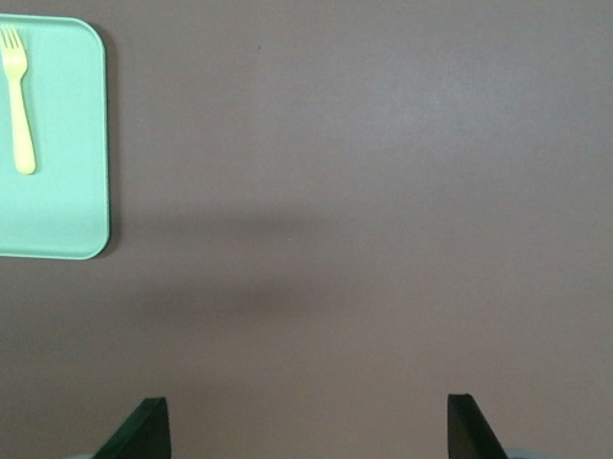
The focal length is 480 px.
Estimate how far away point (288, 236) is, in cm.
55.0
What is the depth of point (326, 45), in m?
0.515
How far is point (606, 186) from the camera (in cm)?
53.9
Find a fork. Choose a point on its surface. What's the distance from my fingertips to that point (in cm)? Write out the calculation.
Where the fingertips would meet: at (308, 403), depth ≈ 16.4 cm
Fork: at (16, 94), depth ≈ 52.0 cm
Ahead = object depth - fingertip depth = 52.0 - 16.4 = 35.6 cm
Right of the fingertips ≈ -34.8 cm
Down from the fingertips ≈ -21.1 cm
Total distance = √(ahead² + right² + down²) = √(35.6² + (-34.8)² + (-21.1)²) = 54.1 cm
